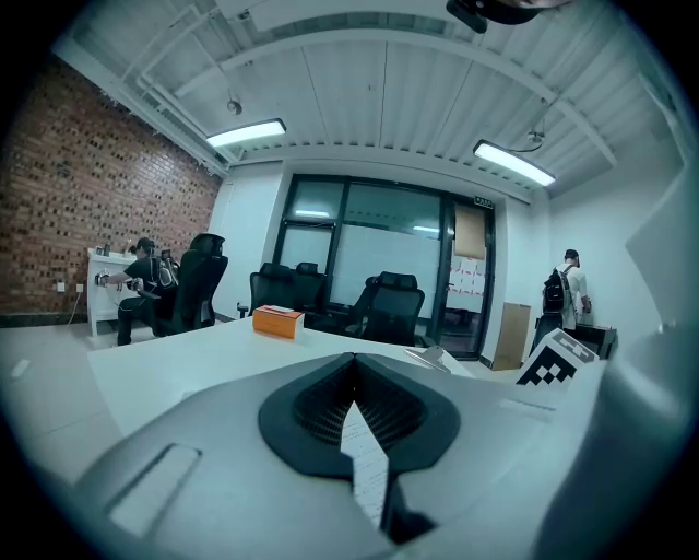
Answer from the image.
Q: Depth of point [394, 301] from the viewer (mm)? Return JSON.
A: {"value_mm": 1410}
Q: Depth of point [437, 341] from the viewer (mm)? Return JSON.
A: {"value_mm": 2166}
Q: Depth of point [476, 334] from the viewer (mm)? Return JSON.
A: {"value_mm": 2142}
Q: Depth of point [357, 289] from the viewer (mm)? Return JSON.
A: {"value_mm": 2334}
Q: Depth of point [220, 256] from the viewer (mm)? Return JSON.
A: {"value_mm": 1092}
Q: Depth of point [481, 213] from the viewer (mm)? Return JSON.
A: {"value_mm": 2219}
